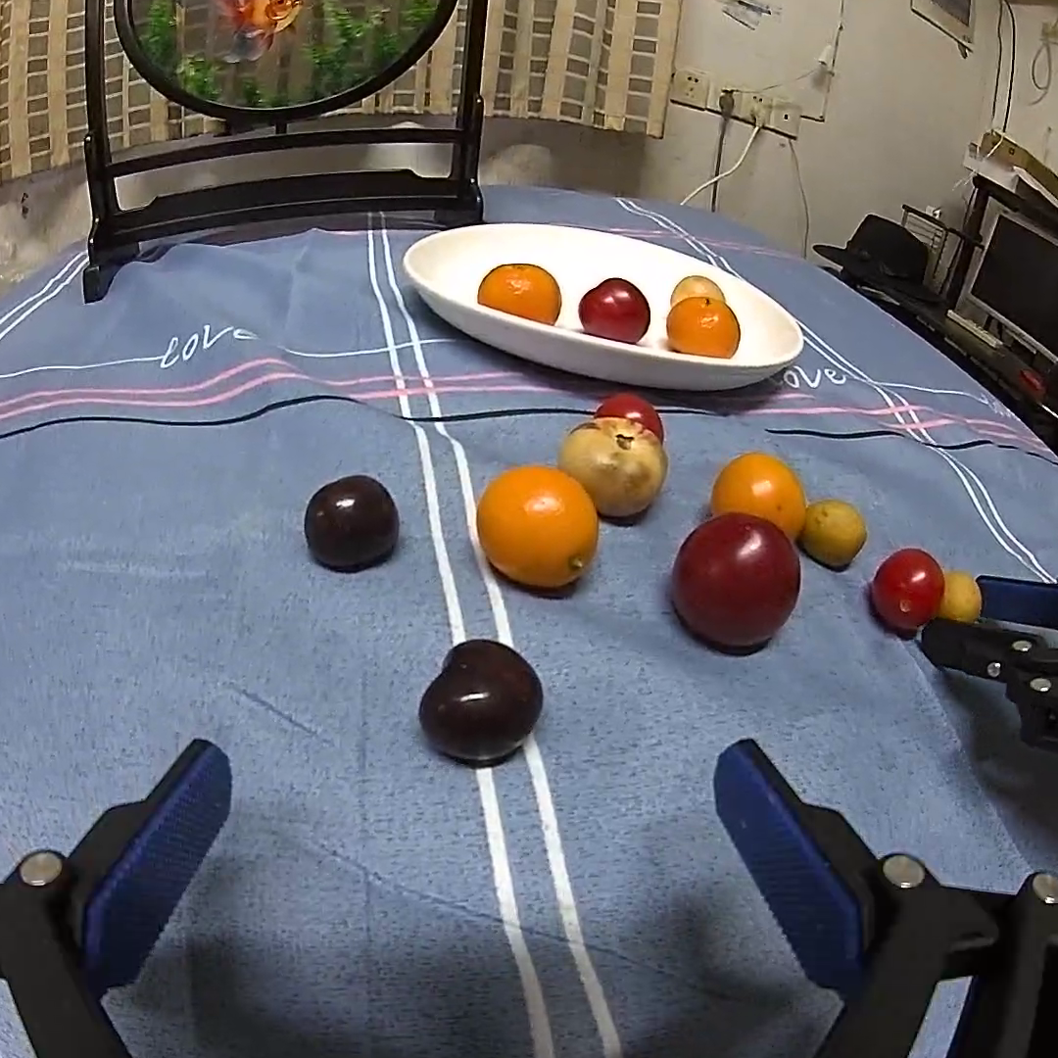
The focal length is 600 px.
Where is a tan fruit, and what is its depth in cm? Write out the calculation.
Pixel: (614, 456)
Endpoints: (582, 423), (652, 501)
Span in pixels = √((652 − 582)² + (501 − 423)²) = 105 px
Physical span ≈ 3.8 cm
Depth = focal length × physical span ÷ span in pixels = 600 × 3.8 ÷ 105 = 21.7 cm
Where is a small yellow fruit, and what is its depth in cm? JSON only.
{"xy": [832, 536], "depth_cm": 20.2}
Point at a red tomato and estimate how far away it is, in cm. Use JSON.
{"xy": [908, 584], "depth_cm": 17.7}
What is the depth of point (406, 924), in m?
0.114
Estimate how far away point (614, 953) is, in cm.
11.1
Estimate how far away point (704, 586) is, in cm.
16.8
